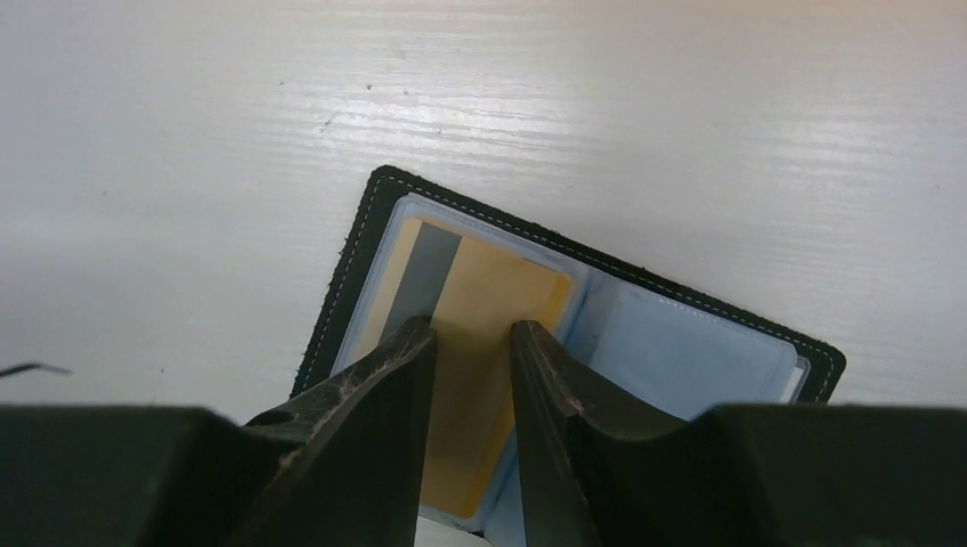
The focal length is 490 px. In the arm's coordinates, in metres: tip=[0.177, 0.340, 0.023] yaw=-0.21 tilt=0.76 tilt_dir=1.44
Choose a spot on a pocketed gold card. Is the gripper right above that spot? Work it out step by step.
Pocketed gold card: pixel (457, 279)
Where the gripper would land: (471, 331)
Gap right in the picture ≈ -0.004 m
Gap up in the picture ≈ 0.017 m
Picture right, in the arm's axes = (cos(yaw), sin(yaw)) = (cos(-0.21), sin(-0.21)) = (0.978, -0.208)
Picture up, in the arm's axes = (-sin(yaw), cos(yaw)) = (0.208, 0.978)
Move = gap right × picture right + gap up × picture up = -0.004 × (0.978, -0.208) + 0.017 × (0.208, 0.978) = (0.000, 0.017) m
Goal = tip + move = (0.177, 0.340) + (0.000, 0.017) = (0.177, 0.357) m
Length of the move = √(0.000² + 0.017²) = 0.017 m
Lined up (within 0.02 m)? 0.017 < 0.02, so yes
